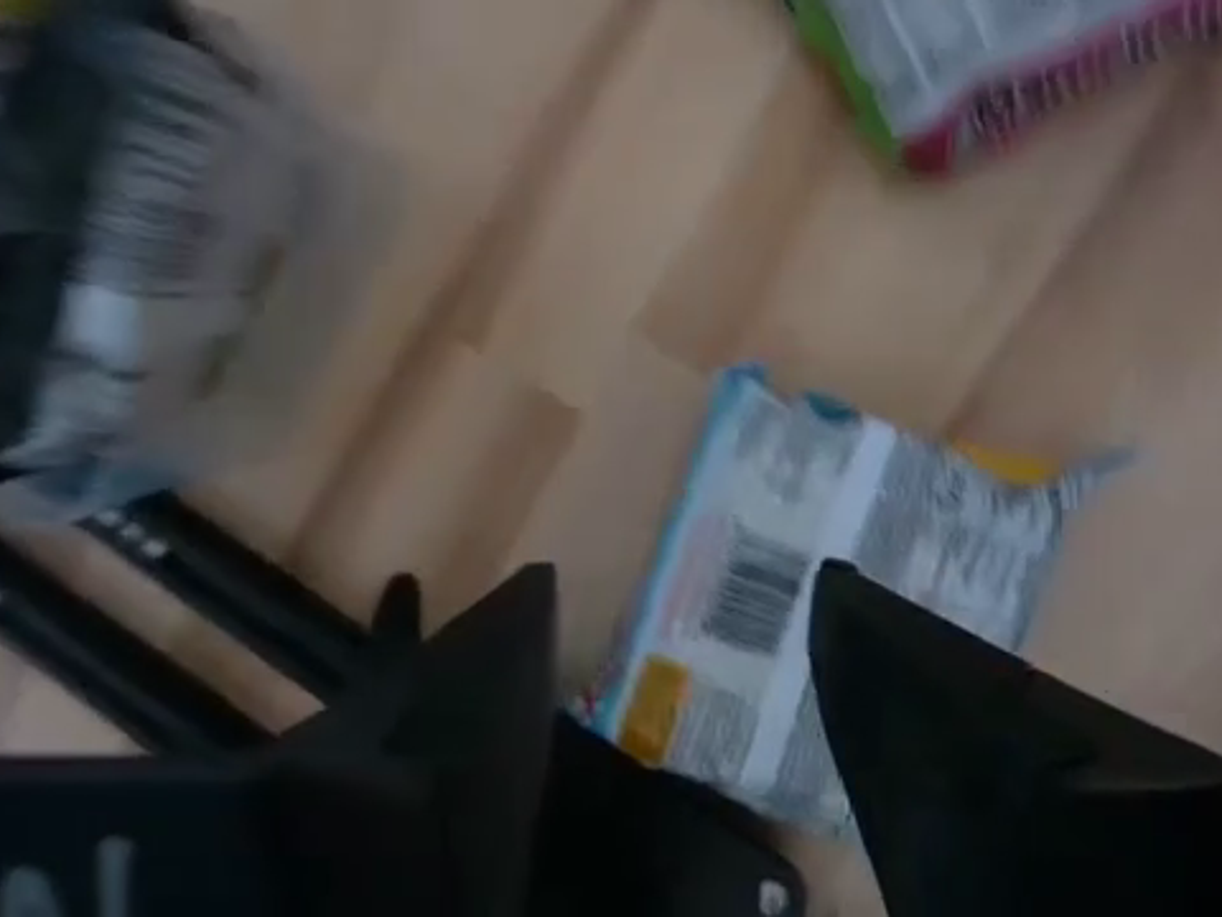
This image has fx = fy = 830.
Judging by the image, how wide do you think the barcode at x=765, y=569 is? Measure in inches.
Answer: 0.8 in
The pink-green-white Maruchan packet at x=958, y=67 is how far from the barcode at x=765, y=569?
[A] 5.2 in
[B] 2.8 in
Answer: [A]
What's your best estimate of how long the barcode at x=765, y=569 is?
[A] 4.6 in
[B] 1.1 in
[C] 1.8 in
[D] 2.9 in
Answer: [B]
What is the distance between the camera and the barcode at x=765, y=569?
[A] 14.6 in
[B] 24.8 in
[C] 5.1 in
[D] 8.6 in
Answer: [D]
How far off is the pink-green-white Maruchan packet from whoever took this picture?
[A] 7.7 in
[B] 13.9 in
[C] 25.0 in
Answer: [A]
